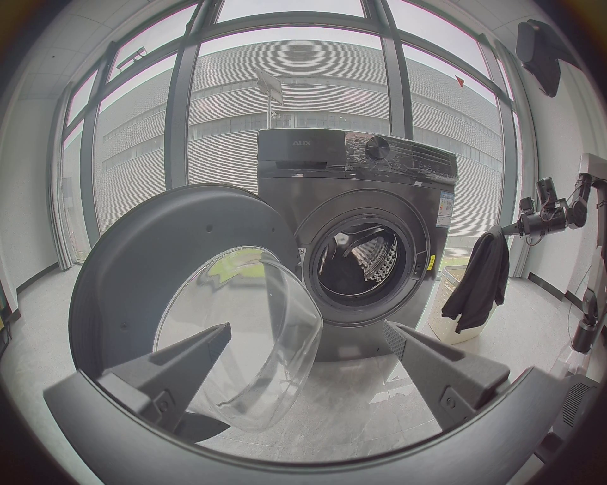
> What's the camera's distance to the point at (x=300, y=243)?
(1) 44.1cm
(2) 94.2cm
1
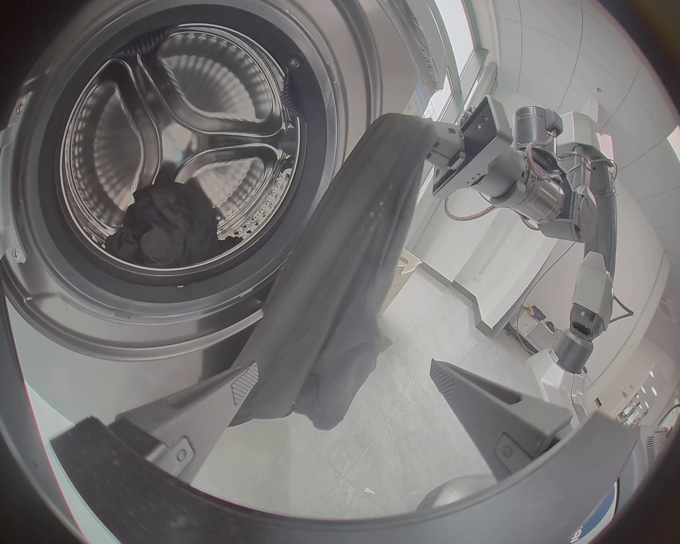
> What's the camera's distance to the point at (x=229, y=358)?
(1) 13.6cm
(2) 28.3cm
2
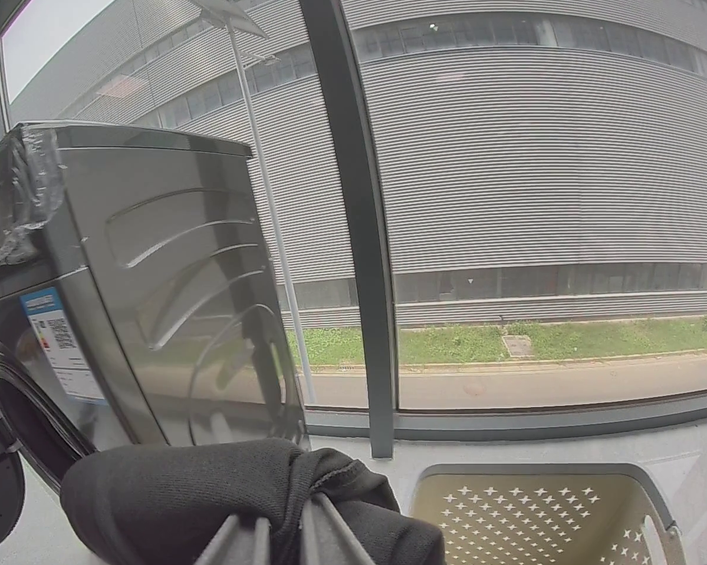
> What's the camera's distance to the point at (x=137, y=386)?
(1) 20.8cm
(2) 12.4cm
1
